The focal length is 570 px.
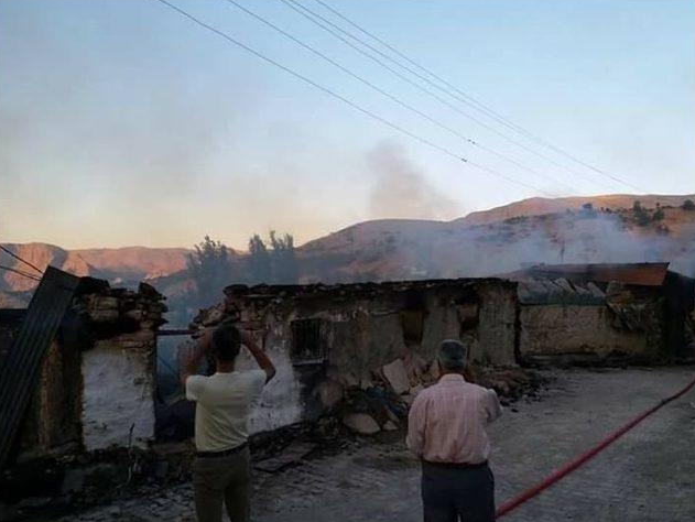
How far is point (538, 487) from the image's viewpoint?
24.1 ft

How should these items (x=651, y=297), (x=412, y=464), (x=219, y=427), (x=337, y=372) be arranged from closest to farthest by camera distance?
(x=219, y=427) → (x=412, y=464) → (x=337, y=372) → (x=651, y=297)

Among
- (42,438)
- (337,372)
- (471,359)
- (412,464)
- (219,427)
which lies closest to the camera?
(219,427)

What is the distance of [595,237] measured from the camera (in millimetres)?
41269

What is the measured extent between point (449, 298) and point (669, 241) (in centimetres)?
2840

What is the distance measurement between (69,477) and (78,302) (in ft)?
7.32

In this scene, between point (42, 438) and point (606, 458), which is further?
point (606, 458)

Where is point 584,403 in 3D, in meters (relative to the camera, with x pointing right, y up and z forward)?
(5.56, -3.35, 13.35)

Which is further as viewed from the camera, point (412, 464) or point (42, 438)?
point (412, 464)

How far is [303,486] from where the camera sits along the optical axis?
7.82 m

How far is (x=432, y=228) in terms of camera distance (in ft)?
218

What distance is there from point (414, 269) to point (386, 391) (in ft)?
106

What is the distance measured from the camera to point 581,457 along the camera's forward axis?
881 centimetres

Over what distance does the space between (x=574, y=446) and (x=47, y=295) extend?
856 cm

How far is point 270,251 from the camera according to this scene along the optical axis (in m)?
45.8

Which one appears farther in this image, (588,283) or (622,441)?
(588,283)

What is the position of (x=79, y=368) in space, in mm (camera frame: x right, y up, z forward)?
(-3540, -1421, 7500)

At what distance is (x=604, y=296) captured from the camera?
65.2 ft

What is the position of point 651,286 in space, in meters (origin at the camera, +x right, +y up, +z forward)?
(10.68, -0.91, 19.97)

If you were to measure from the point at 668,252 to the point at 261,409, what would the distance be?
32.5m

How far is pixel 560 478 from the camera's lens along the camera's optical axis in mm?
7936

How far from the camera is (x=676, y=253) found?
33869mm

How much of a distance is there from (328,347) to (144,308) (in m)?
3.90
